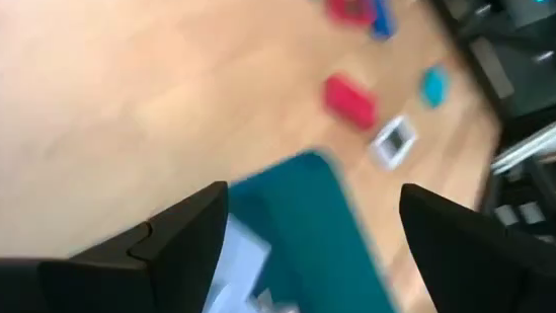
For the TCP to aim directly at the blue block located at 384,25, the required in-plane correction is 5 inches to the right and 2 inches up.
To line the gripper up with the red charger block located at 347,100, it needs to move 2 inches to the right.
Depth-wise, along the approach, the red charger block located at 347,100 lies in front of the fingers by 9 inches.
The along-axis distance from the fingertips to the blue block located at 384,25 works out to 14 inches.
